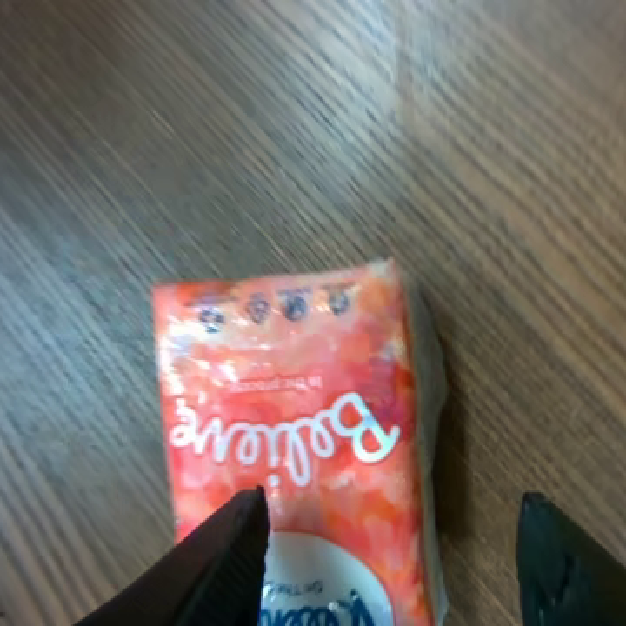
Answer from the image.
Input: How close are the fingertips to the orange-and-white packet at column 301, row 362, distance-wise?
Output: 30 millimeters.
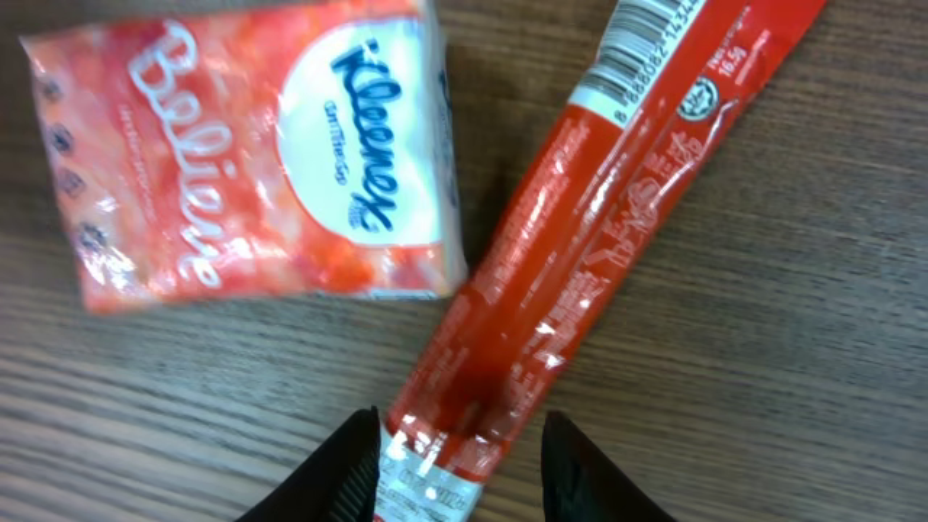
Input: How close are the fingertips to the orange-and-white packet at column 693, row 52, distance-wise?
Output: 87 millimeters.
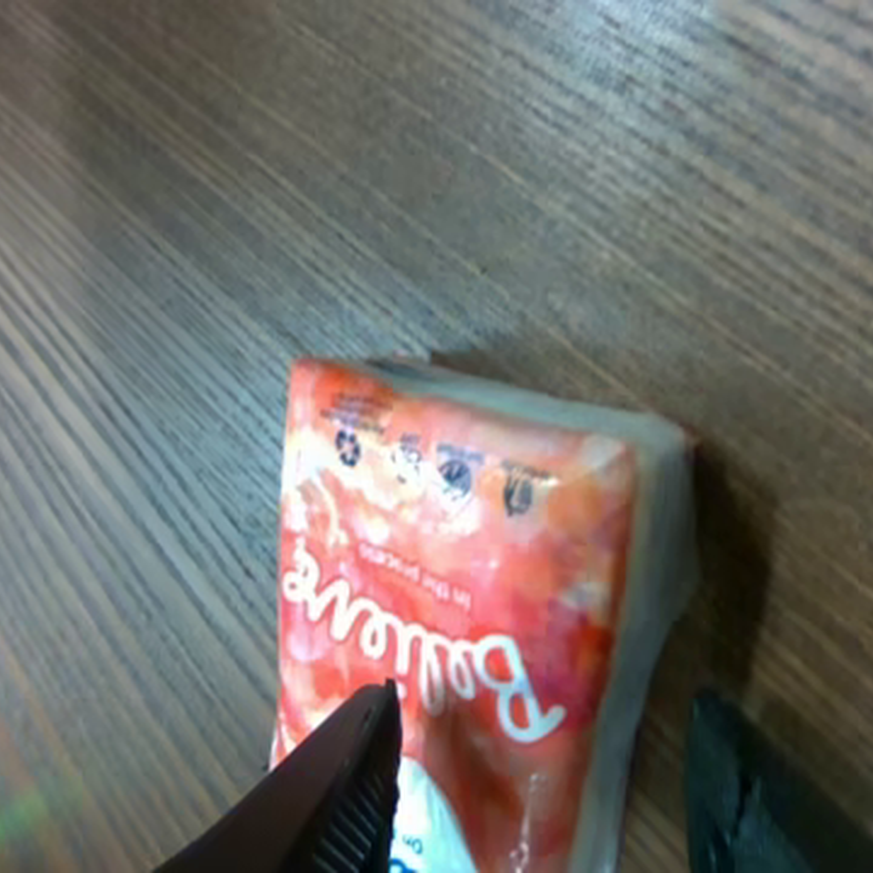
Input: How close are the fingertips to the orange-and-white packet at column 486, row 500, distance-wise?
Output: 30 millimeters.
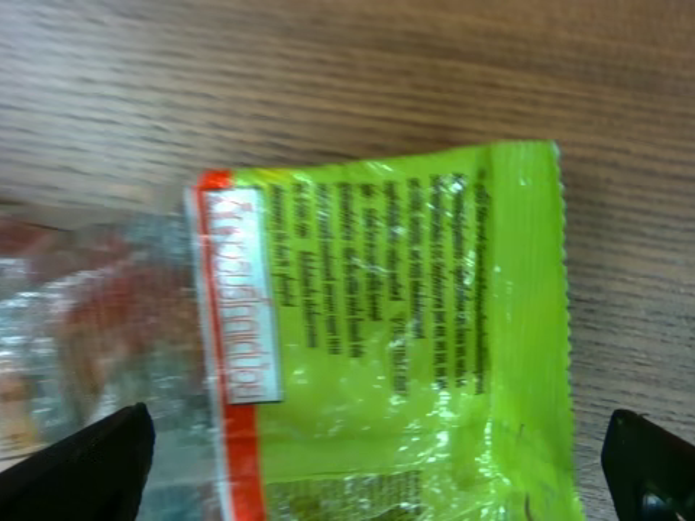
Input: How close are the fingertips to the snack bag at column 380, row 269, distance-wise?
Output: 36 millimeters.
